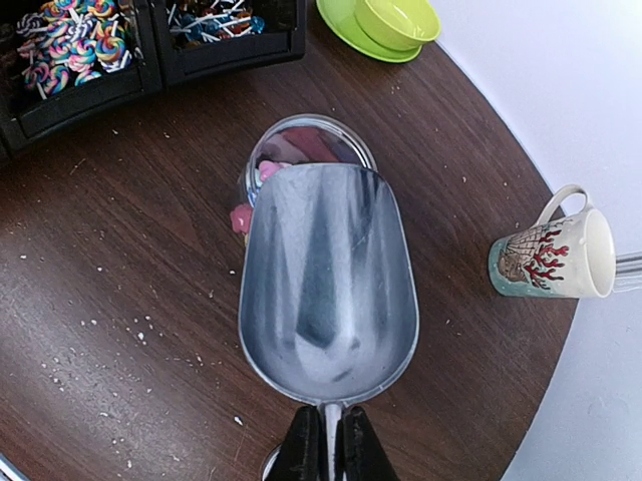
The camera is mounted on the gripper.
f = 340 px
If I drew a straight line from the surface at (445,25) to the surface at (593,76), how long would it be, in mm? 223
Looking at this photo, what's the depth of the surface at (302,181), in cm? 14.1
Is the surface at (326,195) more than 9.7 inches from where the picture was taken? no
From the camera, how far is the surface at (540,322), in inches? 16.4
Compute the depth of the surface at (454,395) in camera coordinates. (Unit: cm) 33.5
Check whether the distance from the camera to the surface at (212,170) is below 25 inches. yes
